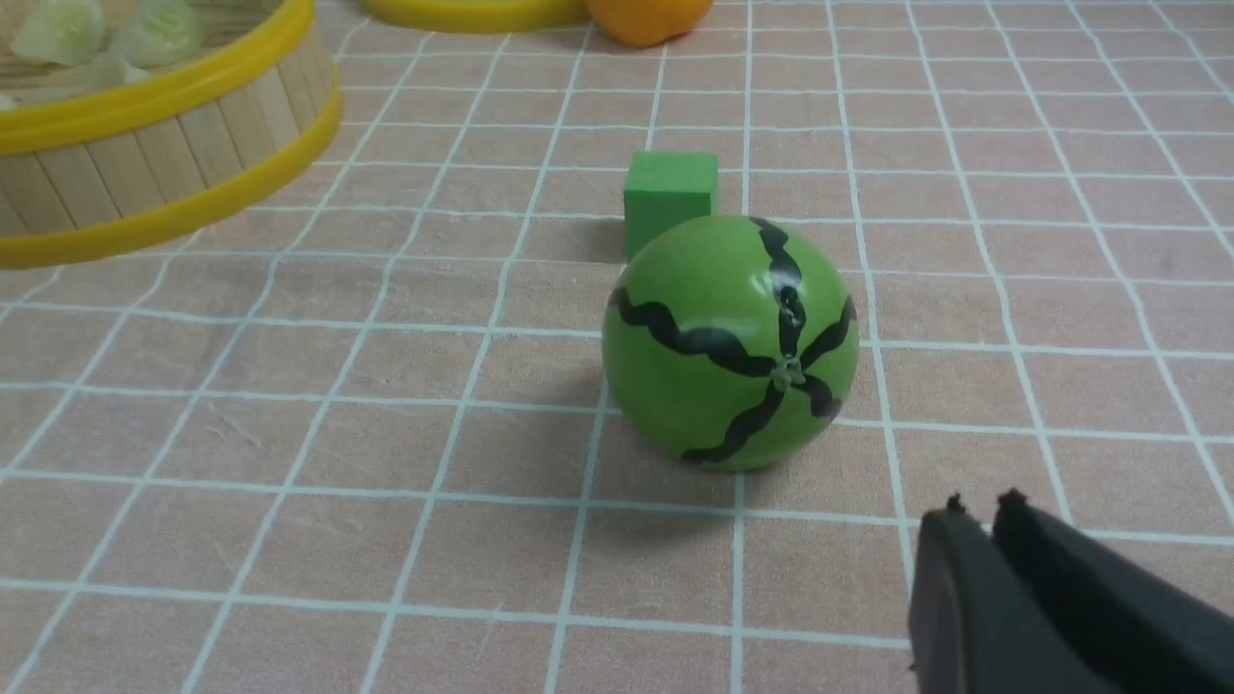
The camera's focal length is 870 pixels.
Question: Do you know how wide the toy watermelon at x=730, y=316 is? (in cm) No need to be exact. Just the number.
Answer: 7

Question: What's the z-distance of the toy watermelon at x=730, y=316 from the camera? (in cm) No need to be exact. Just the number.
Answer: 23

